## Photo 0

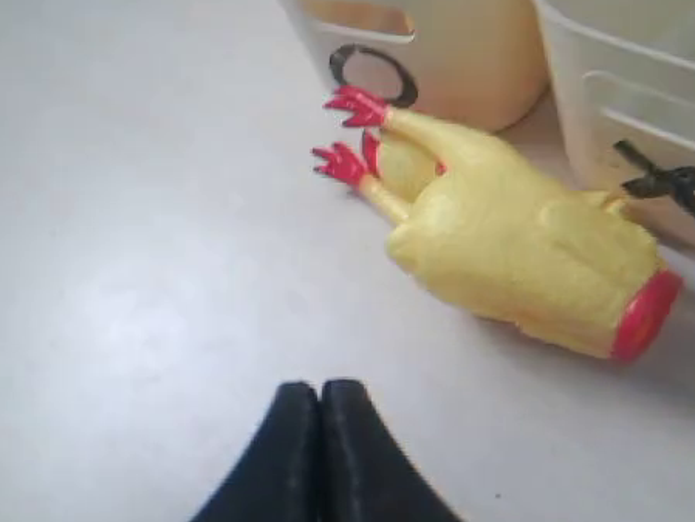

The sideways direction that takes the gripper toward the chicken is right.
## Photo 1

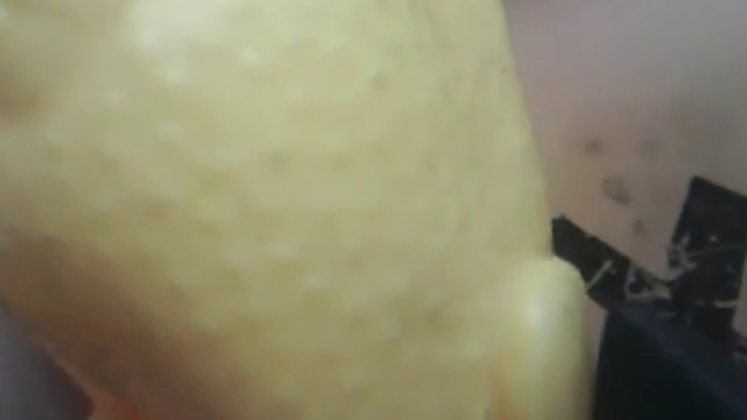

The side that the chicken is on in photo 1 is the left.
